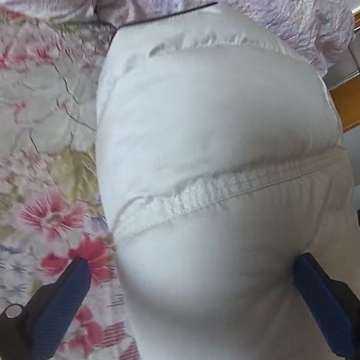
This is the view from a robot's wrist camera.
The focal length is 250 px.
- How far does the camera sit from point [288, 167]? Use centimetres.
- Depth: 10.5 cm.
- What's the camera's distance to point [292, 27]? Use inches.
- 11.8 in.
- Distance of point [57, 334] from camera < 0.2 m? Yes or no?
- Yes.
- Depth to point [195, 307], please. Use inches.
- It's roughly 3.4 in from the lens.
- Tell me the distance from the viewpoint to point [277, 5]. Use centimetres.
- About 26.8 cm.
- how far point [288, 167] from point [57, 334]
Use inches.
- Around 4.7 in, point to point.
